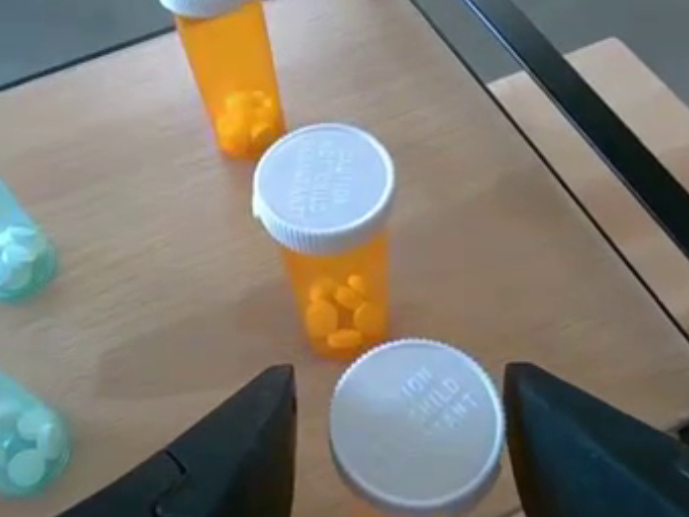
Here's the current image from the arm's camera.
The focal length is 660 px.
> How far left/right, up/down and in/out from the fingertips is the orange bottle at (324, 172)?
A. left 1.5 centimetres, up 3.0 centimetres and forward 3.0 centimetres
B. left 1.5 centimetres, down 3.0 centimetres and forward 3.0 centimetres
A
> What's the distance between the gripper's fingertips and the white cap at (419, 425)?
A. 1.5 centimetres
B. 3.1 centimetres
C. 13.4 centimetres
D. 6.4 centimetres
A
